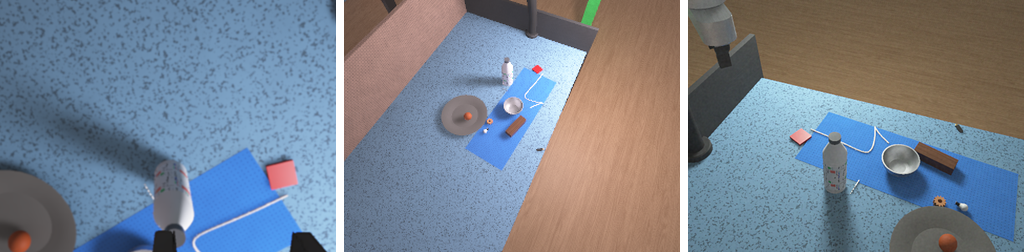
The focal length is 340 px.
Q1. Could you estimate how far the bottle near x=172, y=199 is from the camera? Measure in cm. A rough figure will do. Just the number.
A1. 52

Q2. Depth reading at the tile near x=282, y=174? Measure in cm. A rough figure will do. Just the number.
A2. 66

Q3. Give the 3D distance separating the spot at pixel x=198, y=216 and the tile near x=282, y=174. Measure in cm. A rough figure will do. Just the number.
A3. 18

Q4. Which is at a greater distance from the camera, the spot at pixel x=191, y=25 or the plate near x=9, y=213?
A4. plate near x=9, y=213

